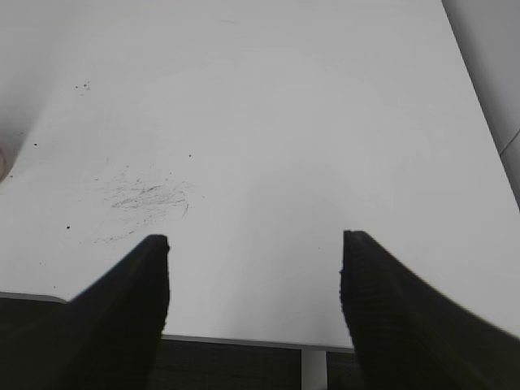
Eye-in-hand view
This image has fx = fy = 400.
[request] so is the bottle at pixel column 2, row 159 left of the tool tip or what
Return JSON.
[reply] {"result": true}
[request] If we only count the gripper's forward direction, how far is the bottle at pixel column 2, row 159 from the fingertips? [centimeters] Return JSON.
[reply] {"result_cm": 28.3}
